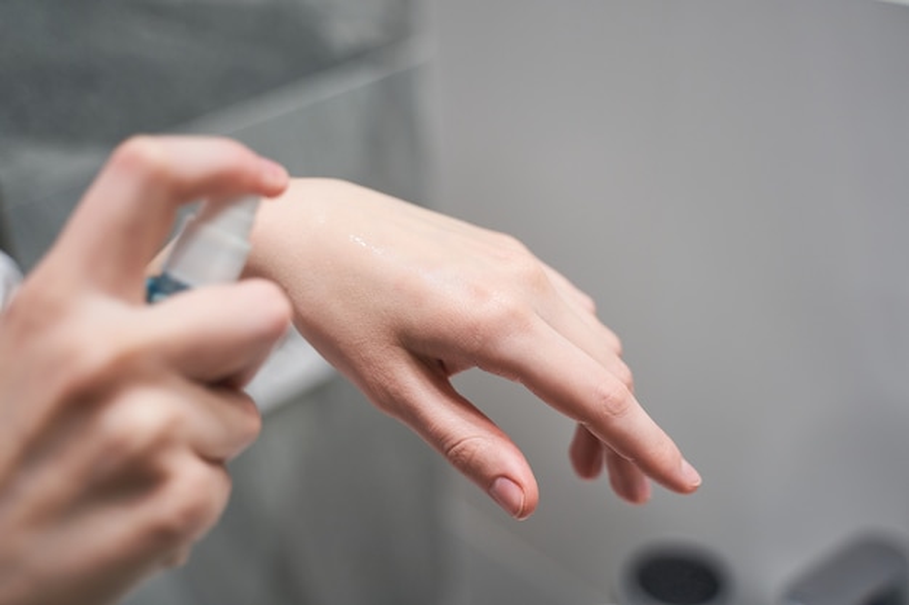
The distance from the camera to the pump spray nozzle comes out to 0.396 metres.
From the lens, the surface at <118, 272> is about 0.373 metres away.
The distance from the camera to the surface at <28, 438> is 0.366 metres.
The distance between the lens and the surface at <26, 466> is 0.367 metres.
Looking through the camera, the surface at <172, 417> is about 0.373 metres away.
